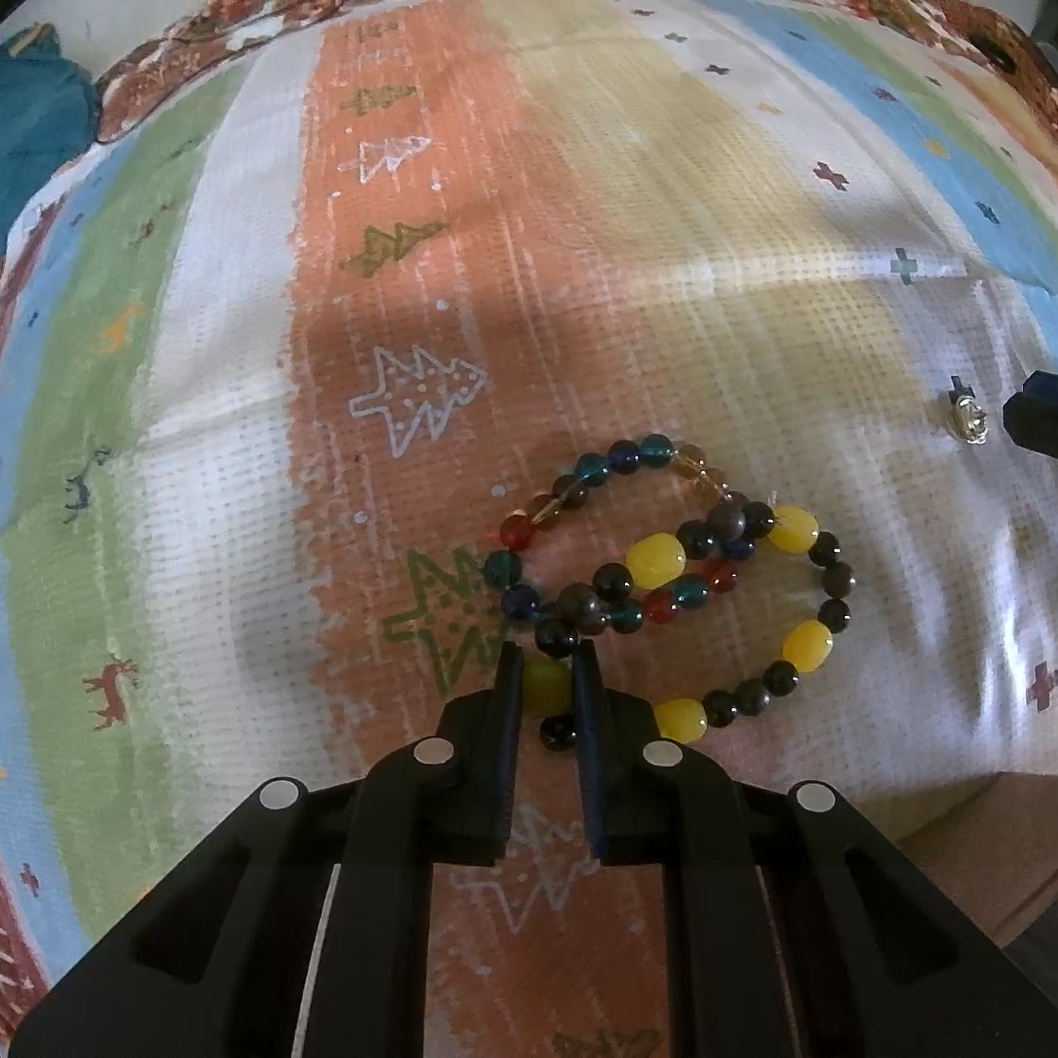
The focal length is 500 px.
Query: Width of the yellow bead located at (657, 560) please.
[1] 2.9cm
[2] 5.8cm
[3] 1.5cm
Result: 3
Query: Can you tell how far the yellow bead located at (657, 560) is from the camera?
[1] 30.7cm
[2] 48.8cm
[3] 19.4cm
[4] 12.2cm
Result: 4
